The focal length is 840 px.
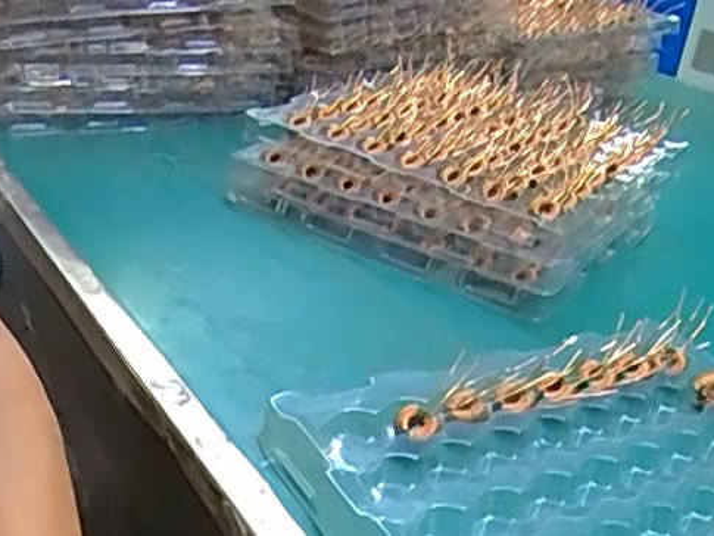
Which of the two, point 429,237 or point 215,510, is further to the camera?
point 429,237

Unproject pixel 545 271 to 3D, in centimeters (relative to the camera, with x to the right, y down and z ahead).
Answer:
(13.3, 0.3, 58.2)

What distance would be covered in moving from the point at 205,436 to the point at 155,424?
0.037m

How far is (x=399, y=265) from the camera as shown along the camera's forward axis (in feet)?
1.975

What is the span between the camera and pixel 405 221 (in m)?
0.622

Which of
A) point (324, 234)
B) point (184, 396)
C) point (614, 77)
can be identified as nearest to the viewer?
point (184, 396)

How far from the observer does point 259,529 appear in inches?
13.57

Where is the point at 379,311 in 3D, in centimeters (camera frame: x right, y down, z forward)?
(1.4, 2.8, 53.6)

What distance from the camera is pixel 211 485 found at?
0.372 m

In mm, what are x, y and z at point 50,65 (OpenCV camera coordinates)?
(-273, -181, 765)

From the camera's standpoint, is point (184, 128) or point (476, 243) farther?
point (184, 128)

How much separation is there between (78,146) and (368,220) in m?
0.295

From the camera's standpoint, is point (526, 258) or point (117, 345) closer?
point (117, 345)

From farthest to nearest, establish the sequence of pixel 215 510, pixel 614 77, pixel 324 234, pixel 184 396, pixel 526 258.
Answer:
pixel 614 77, pixel 324 234, pixel 526 258, pixel 184 396, pixel 215 510

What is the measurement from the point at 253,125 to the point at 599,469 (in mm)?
410

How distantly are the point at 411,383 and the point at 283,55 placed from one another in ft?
1.794

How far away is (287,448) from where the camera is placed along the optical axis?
388mm

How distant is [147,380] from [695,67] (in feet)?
8.718

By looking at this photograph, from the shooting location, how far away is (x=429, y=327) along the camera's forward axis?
51.2cm

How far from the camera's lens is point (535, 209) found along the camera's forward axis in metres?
0.580

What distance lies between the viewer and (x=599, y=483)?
1.320 feet

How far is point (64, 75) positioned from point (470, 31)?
0.487 meters

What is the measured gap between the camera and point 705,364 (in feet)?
1.645
